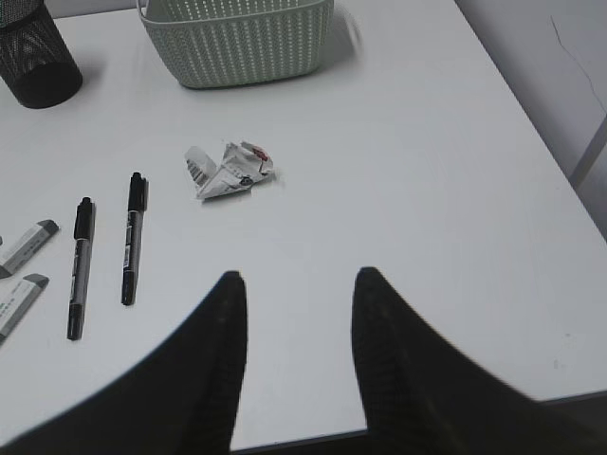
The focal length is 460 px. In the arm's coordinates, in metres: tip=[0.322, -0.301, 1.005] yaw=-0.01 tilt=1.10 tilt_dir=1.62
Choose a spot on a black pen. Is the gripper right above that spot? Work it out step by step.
Black pen: at (137, 194)
Going straight down, the gripper lands: below the picture
Error right in the picture ≈ -0.172 m
Error up in the picture ≈ 0.230 m
Picture right, in the arm's axes = (cos(yaw), sin(yaw)) = (cos(-0.01), sin(-0.01)) = (1.000, -0.010)
Picture up, in the arm's axes = (-sin(yaw), cos(yaw)) = (0.010, 1.000)
Move = error right * picture right + error up * picture up = -0.172 * (1.000, -0.010) + 0.230 * (0.010, 1.000) = (-0.170, 0.232) m
Goal = tip + move = (0.322, -0.301) + (-0.170, 0.232) = (0.152, -0.069) m
Distance to move = sqrt((-0.170)^2 + 0.232^2) = 0.288 m
Lined up (within 0.02 m)? 0.288 >= 0.02, so no
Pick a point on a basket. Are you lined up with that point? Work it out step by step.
Basket: at (213, 43)
Going straight down, the gripper lands: below the picture
Error right in the picture ≈ -0.099 m
Error up in the picture ≈ 0.375 m
Picture right, in the arm's axes = (cos(yaw), sin(yaw)) = (cos(-0.01), sin(-0.01)) = (1.000, -0.010)
Picture up, in the arm's axes = (-sin(yaw), cos(yaw)) = (0.010, 1.000)
Move = error right * picture right + error up * picture up = -0.099 * (1.000, -0.010) + 0.375 * (0.010, 1.000) = (-0.095, 0.376) m
Goal = tip + move = (0.322, -0.301) + (-0.095, 0.376) = (0.227, 0.075) m
Distance to move = sqrt((-0.095)^2 + 0.376^2) = 0.388 m
Lined up (within 0.02 m)? 0.388 >= 0.02, so no
